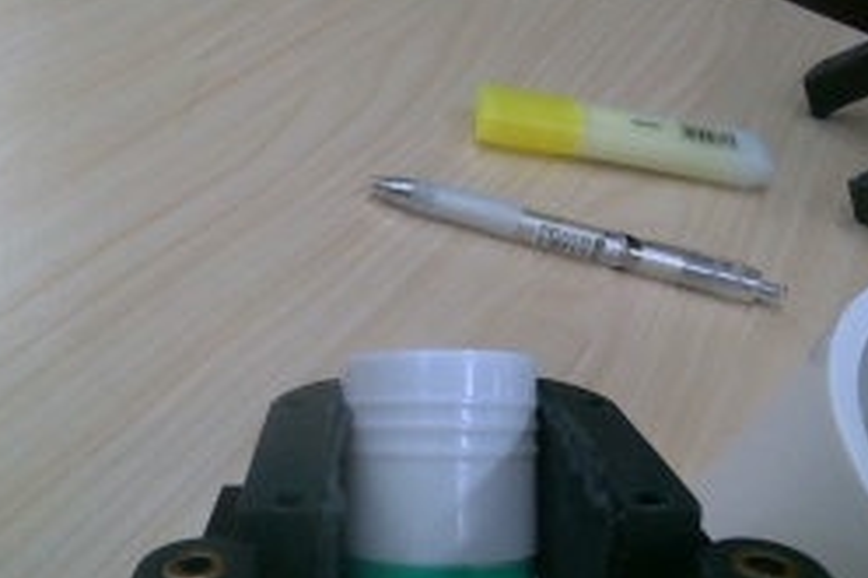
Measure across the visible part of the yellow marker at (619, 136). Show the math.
True size ≈ 12.0 cm
Endpoints: (473, 113), (770, 161)
Size in pixels = √((770 - 473)² + (161 - 113)²) = 301 px
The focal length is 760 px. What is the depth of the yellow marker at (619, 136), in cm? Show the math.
Distance from the camera = focal length · true size / size in pixels = 760 · 12.0 / 301 = 30.3 cm
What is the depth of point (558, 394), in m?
0.097
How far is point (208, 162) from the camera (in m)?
0.272
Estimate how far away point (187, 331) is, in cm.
22.6
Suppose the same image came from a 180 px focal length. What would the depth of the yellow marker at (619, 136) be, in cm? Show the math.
Distance from the camera = focal length · true size / size in pixels = 180 · 12.0 / 301 = 7.2 cm
